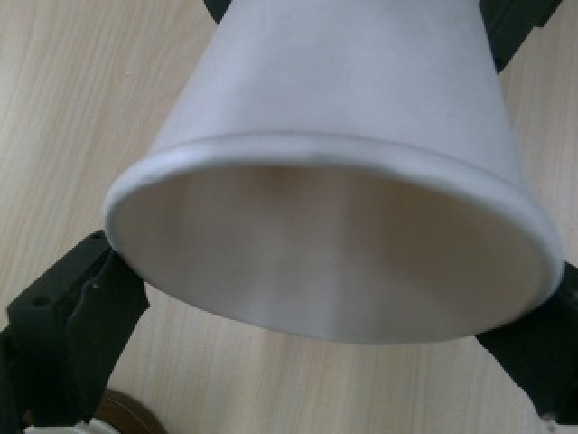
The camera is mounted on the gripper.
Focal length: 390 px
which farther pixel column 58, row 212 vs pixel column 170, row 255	pixel column 58, row 212
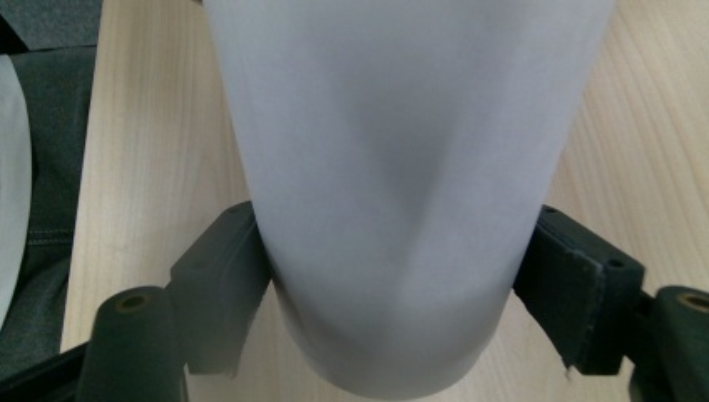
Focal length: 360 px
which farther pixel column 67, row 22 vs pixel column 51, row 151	pixel column 67, row 22
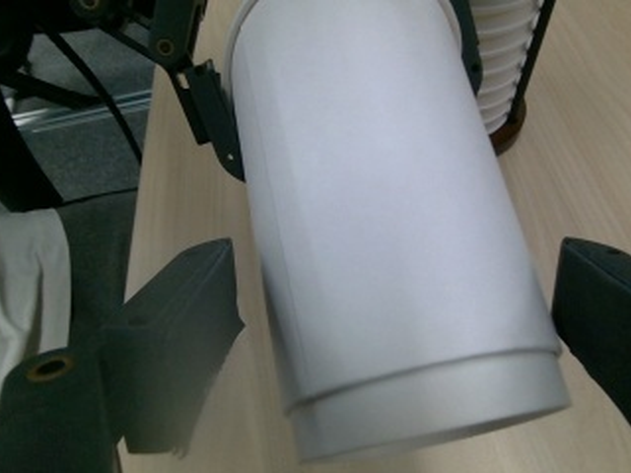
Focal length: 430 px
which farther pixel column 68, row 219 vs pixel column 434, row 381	pixel column 68, row 219
